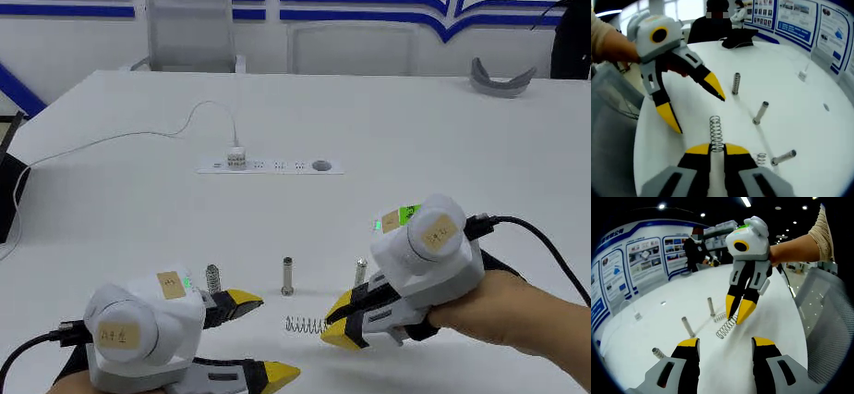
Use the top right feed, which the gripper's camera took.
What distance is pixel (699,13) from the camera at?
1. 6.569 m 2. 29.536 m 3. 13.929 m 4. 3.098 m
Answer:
4
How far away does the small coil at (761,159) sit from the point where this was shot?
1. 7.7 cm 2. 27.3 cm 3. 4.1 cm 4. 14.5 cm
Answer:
4
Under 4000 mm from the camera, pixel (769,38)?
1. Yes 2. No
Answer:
1
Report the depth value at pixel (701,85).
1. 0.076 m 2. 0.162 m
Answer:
2
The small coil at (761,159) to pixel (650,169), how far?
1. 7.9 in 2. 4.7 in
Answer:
1
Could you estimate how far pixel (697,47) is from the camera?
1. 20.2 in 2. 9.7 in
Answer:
1
